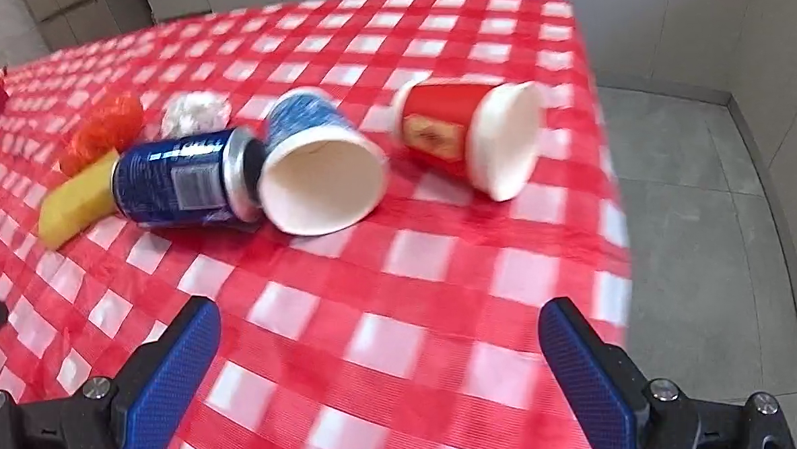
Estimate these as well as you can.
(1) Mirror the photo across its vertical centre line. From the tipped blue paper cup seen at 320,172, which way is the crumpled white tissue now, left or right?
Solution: Right
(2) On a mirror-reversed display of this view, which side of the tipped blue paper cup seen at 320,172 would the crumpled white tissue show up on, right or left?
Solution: Right
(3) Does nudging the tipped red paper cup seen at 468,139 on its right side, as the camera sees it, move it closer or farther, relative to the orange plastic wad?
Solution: Closer
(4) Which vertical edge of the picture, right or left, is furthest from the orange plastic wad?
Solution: Right
